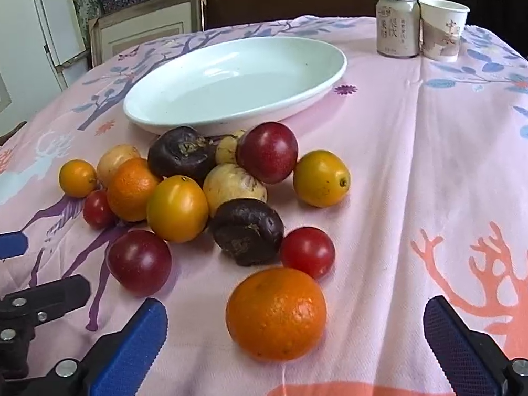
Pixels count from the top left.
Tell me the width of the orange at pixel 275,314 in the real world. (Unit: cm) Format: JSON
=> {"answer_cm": 4.5}
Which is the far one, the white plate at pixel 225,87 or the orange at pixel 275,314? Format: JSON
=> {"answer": "white plate"}
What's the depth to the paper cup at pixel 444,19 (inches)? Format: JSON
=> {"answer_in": 13.4}
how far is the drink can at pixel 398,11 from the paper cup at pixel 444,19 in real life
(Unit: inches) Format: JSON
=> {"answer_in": 2.5}
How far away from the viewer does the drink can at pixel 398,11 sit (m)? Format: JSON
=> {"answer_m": 0.364}
